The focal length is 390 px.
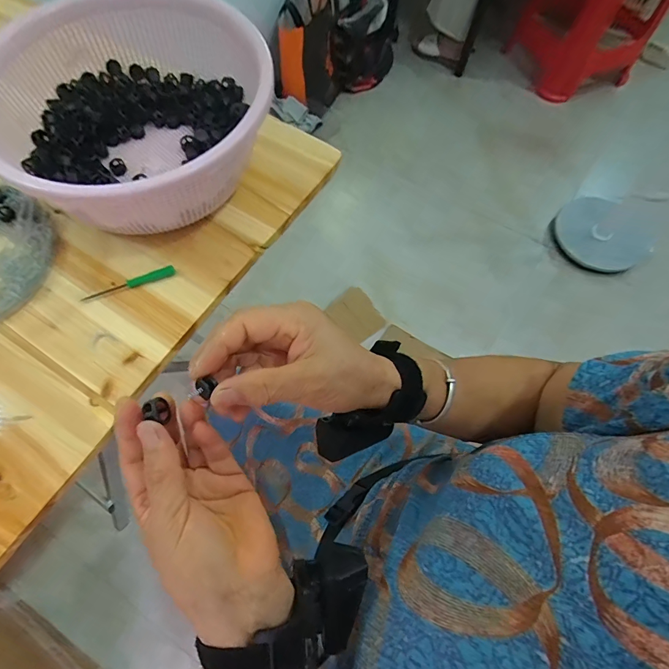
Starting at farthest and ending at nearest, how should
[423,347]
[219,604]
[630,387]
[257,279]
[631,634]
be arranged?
[257,279], [423,347], [630,387], [219,604], [631,634]

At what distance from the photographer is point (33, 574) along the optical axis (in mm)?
902

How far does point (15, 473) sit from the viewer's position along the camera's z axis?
1.005 ft

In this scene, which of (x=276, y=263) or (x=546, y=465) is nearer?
(x=546, y=465)

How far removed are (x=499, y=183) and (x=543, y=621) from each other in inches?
64.98

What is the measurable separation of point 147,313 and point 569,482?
37.2 cm

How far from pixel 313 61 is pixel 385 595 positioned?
194.3 centimetres

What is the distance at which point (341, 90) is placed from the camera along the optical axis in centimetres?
186.2

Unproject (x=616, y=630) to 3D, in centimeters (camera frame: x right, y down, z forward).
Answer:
(10.7, 11.4, 14.7)

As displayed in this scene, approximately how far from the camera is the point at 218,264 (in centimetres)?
40.5

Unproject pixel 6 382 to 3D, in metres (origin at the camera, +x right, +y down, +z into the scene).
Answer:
(-0.312, 0.046, 0.339)

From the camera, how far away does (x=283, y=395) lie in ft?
0.75

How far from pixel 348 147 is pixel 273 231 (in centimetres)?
128.1

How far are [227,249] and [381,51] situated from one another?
5.399 feet

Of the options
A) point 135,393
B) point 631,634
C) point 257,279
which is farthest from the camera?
point 257,279

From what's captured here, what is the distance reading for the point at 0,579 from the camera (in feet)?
2.85

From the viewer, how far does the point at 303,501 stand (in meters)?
0.50

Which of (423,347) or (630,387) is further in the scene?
(423,347)

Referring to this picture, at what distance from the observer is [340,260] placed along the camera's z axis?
150.5 cm

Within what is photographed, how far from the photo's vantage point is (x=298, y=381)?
0.23 metres

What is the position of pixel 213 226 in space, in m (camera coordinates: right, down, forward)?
(-0.135, -0.117, 0.431)

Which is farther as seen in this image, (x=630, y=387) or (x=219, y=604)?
(x=630, y=387)

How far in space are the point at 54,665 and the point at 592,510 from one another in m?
1.12
